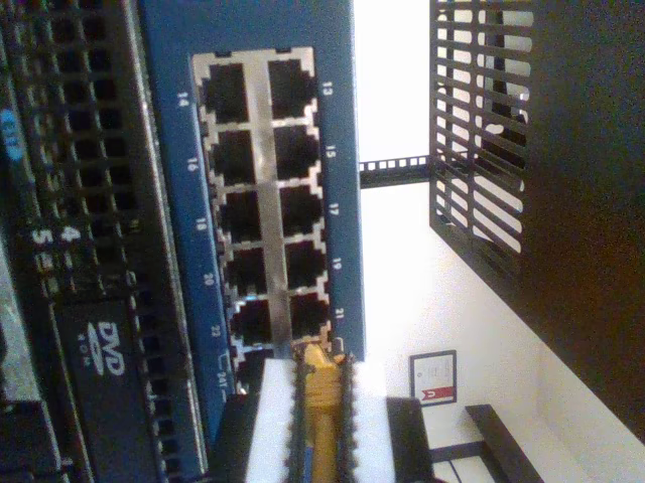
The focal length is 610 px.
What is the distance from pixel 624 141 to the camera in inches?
11.34

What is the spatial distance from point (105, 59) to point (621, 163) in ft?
0.824

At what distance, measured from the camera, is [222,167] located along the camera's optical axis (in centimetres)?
13.9

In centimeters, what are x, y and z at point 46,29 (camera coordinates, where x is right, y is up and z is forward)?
(-5.2, 3.8, 11.3)

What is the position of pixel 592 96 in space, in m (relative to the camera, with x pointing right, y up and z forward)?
(0.131, 0.072, 0.310)

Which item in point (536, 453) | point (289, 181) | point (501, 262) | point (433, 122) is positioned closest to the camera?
point (289, 181)

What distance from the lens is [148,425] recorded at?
0.143m

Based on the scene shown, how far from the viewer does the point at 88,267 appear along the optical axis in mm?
128

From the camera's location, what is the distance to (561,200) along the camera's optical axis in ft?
1.146

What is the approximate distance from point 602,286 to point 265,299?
0.230m

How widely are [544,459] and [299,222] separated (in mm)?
4221

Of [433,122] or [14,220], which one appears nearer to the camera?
[14,220]

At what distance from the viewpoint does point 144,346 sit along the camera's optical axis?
0.449 ft

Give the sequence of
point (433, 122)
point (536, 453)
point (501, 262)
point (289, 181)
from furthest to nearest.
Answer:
point (536, 453) > point (433, 122) > point (501, 262) > point (289, 181)

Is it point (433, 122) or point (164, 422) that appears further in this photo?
point (433, 122)

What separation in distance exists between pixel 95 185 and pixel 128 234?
1.2cm

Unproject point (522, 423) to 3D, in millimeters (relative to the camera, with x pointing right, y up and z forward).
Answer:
(1313, -1256, 4218)

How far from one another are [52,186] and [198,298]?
41 millimetres

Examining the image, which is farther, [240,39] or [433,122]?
[433,122]

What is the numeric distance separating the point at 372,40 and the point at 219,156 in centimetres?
129.2

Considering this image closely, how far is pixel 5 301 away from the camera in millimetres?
125

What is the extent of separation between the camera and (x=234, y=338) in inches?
5.99

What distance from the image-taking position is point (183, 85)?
0.424 feet
